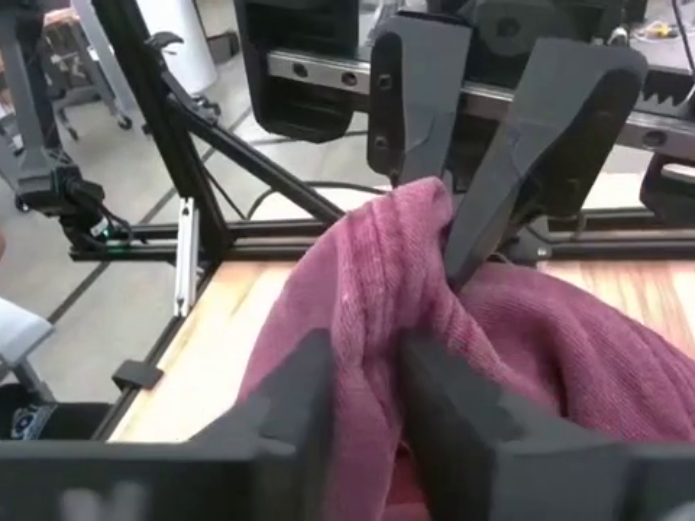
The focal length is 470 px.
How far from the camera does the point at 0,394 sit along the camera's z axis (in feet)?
2.883

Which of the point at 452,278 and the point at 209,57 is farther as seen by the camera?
the point at 209,57

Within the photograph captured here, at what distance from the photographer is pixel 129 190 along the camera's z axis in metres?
2.974

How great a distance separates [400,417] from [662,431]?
53 millimetres

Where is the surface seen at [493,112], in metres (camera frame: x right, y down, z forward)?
(0.048, -0.049, 0.157)

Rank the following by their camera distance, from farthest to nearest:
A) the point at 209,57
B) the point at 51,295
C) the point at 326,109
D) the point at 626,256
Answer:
1. the point at 209,57
2. the point at 51,295
3. the point at 626,256
4. the point at 326,109

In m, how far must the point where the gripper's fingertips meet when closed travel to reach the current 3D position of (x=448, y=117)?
0.068

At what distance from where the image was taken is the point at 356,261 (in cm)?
10.1

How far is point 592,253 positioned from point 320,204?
307 mm

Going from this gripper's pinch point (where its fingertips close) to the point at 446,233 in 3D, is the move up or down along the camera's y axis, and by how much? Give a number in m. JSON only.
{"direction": "up", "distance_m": 0.026}

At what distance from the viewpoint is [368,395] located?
0.091 metres

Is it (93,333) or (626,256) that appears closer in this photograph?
(626,256)

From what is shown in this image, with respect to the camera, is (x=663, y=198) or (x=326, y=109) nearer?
(x=663, y=198)

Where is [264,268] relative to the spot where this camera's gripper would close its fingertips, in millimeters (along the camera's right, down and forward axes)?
(-117, -8, 518)

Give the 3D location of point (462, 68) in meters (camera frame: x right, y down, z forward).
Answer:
(0.032, -0.055, 0.135)

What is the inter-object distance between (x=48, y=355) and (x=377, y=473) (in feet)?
7.206

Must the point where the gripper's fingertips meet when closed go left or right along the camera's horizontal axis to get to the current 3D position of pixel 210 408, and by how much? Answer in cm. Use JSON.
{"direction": "left", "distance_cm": 14.1}

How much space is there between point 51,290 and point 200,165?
2120mm

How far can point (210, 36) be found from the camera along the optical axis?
14.908 ft

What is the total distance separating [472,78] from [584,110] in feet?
0.131

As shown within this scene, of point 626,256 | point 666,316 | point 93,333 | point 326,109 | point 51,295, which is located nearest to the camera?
point 326,109

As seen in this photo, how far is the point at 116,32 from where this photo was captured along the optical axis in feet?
1.555

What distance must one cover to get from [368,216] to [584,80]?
0.234ft

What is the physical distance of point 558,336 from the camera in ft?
0.362

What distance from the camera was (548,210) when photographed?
16.3 centimetres

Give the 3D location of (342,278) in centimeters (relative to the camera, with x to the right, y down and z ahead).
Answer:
(-0.1, 0.4, 9.9)

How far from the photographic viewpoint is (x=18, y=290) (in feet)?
7.533
